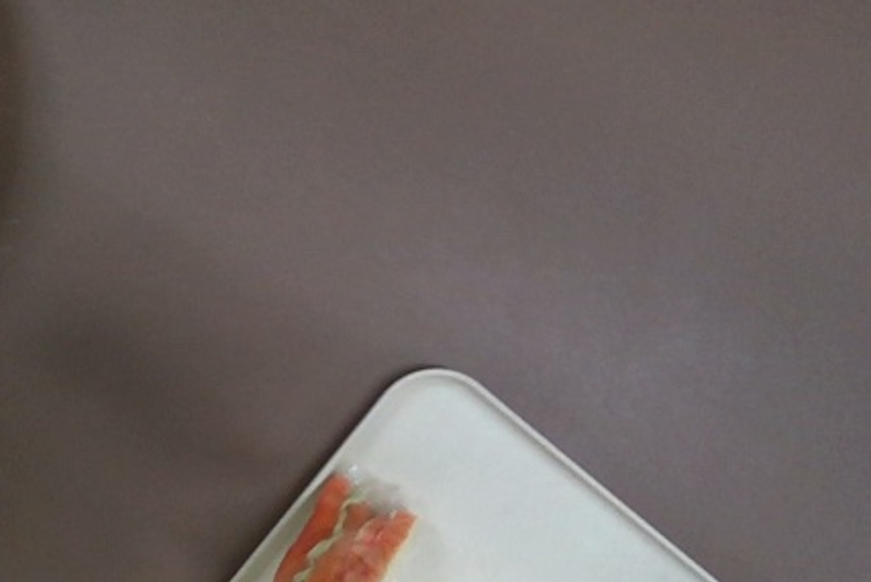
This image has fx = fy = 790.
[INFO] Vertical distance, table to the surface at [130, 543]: 0.0 centimeters
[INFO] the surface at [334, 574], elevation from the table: 5.9 centimeters
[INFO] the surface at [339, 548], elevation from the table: 4.4 centimeters
